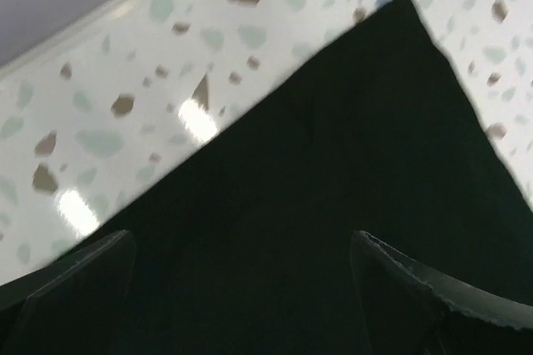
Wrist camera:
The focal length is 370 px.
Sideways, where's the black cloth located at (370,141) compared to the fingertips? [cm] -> 10.4 right
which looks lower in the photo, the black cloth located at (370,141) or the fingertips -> the fingertips
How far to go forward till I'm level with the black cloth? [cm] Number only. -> 15.6
